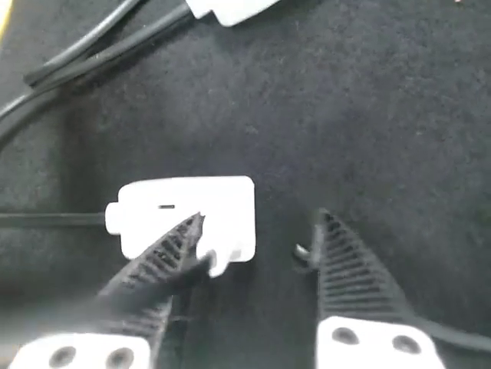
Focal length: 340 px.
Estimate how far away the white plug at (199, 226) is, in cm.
14.0
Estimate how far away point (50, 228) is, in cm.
15.4
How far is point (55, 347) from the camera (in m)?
0.073
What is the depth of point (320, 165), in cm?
14.1
